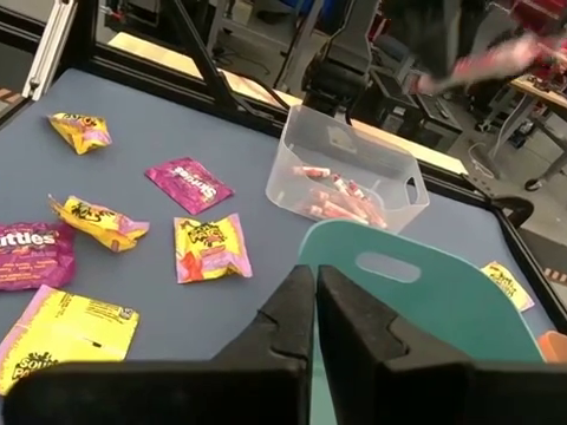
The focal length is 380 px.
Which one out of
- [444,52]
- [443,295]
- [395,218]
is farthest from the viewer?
[395,218]

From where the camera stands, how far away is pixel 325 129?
0.581 meters

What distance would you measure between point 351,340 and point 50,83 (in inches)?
21.36

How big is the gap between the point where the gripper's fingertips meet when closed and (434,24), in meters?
0.226

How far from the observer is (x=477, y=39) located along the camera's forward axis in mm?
271

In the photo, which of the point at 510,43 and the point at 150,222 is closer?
the point at 510,43

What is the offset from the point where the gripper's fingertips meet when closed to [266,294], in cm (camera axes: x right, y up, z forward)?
(-2.6, -6.1, 26.5)

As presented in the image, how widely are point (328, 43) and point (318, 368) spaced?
431mm

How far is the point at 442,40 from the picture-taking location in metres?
0.250

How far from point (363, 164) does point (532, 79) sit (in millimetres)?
3137

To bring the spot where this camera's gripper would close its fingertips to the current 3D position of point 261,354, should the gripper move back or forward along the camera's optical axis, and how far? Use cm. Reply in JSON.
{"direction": "back", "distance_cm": 5.0}

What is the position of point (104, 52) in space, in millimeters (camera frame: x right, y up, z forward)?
(-268, 239, 569)

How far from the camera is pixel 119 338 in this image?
0.933 ft

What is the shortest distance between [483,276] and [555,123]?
4046 mm

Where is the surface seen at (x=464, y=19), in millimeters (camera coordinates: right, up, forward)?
(132, 141, 280)

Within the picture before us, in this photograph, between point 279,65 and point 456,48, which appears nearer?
point 456,48

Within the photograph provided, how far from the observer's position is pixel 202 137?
0.528 meters

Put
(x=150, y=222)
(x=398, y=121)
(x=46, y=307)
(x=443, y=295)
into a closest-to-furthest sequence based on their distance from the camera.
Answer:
(x=46, y=307) < (x=443, y=295) < (x=150, y=222) < (x=398, y=121)

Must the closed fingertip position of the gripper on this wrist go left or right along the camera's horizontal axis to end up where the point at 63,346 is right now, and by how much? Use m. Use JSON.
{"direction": "left", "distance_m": 0.162}

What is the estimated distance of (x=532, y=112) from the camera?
11.490ft

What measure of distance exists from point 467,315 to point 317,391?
0.142m

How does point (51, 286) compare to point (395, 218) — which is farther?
point (395, 218)

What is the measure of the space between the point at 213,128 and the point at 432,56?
36.4 centimetres

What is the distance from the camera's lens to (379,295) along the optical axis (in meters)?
0.342

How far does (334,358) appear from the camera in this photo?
0.272 feet

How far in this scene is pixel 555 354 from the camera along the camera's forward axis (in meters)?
0.387

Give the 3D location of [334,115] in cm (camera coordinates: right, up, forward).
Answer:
(8.0, 15.1, 59.7)
